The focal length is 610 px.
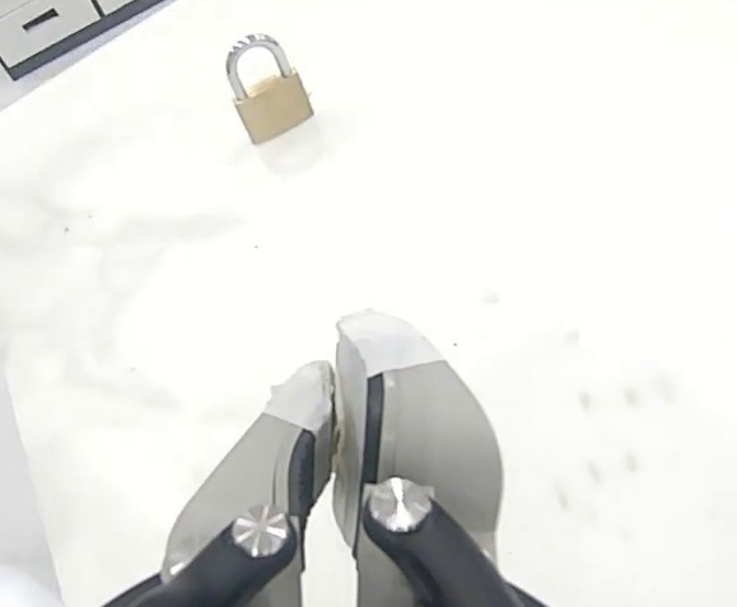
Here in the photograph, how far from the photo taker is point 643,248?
0.963 feet

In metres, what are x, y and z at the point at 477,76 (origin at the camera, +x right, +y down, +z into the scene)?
(0.066, -0.140, 0.393)

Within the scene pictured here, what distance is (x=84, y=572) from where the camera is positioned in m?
0.250

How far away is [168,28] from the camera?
0.518 meters

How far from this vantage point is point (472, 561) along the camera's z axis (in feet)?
0.254

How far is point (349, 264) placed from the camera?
0.323m

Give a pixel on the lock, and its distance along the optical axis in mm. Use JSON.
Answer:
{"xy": [269, 98], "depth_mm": 389}

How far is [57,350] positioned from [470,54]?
0.313 metres

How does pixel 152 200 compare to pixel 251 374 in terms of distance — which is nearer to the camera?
pixel 251 374

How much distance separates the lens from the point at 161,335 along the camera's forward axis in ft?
1.053

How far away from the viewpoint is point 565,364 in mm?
265

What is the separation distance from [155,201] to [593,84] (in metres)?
0.270

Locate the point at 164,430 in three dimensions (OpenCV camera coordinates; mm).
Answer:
(-98, 60, 285)

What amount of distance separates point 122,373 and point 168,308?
4.5 centimetres

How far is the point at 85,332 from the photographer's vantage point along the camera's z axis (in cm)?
33.4

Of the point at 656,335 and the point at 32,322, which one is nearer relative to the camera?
the point at 656,335

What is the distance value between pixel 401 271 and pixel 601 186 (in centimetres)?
10.7

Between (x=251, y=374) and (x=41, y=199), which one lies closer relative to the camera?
(x=251, y=374)

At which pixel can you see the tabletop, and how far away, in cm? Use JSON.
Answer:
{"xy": [687, 162], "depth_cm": 31.9}
